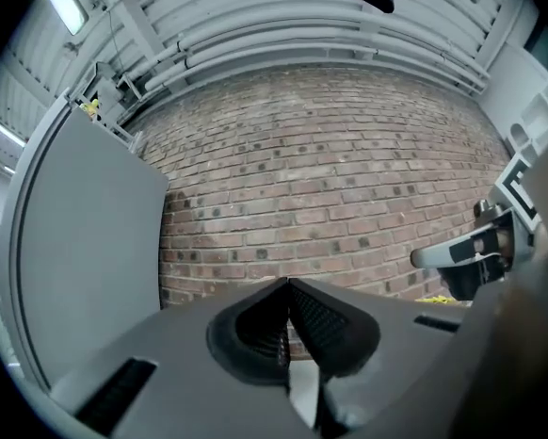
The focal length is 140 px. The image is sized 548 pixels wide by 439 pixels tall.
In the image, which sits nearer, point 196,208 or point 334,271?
point 334,271

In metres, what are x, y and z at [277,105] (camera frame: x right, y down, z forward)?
(0.009, -0.624, 0.647)

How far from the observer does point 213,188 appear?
59.2 cm

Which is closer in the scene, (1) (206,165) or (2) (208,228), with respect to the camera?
(2) (208,228)

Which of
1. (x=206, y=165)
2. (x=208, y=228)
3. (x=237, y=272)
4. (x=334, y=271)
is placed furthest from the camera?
(x=206, y=165)

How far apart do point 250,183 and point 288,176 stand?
155mm

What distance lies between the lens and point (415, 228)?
40.7cm

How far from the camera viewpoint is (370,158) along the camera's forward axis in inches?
19.53

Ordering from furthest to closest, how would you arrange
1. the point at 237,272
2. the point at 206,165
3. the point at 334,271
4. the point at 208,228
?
the point at 206,165, the point at 208,228, the point at 237,272, the point at 334,271

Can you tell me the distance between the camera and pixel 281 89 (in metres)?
0.685

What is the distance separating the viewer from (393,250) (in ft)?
1.358

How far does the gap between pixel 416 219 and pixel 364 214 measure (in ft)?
0.787

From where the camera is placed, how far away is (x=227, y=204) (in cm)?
56.1

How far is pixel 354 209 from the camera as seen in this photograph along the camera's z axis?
0.470 m

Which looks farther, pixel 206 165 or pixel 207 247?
pixel 206 165

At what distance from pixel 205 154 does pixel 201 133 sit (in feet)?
0.621

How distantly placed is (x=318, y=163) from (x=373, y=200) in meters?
0.261

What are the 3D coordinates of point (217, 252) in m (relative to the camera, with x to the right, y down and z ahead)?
(-0.219, 0.130, 0.527)

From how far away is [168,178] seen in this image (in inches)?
22.26

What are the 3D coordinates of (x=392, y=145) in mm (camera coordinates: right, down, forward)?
(553, -343, 488)

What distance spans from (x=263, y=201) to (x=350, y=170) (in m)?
0.371

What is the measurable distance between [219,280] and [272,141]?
62.1 centimetres

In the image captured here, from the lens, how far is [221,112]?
2.339 ft
